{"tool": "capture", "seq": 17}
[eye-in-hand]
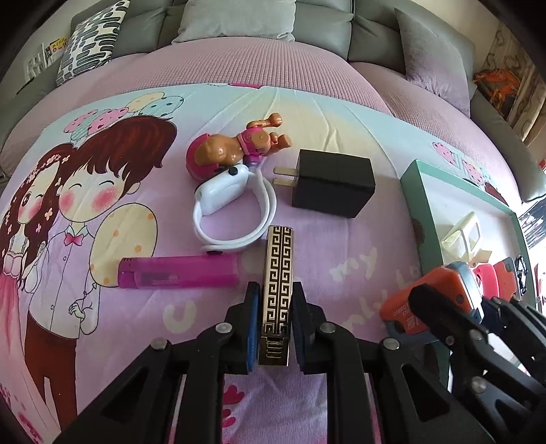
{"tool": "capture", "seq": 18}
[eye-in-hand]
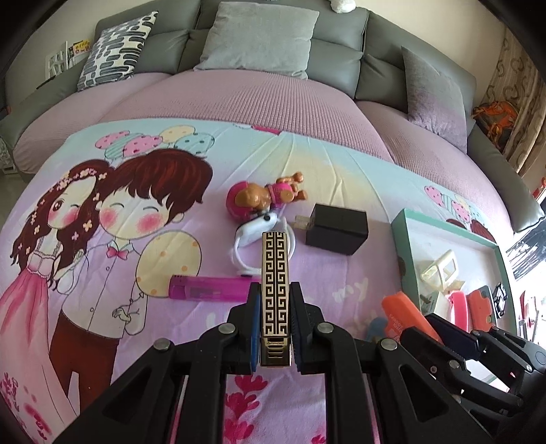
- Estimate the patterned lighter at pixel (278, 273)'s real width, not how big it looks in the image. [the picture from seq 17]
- 15 millimeters
